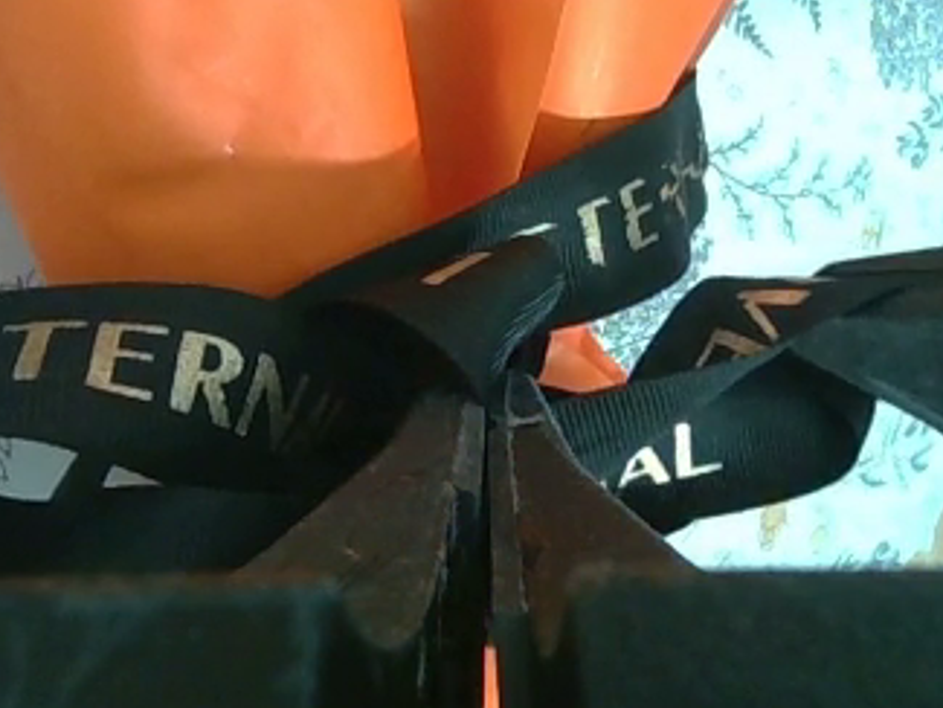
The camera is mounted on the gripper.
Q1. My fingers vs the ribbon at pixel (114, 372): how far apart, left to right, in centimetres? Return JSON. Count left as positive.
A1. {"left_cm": 3.9}

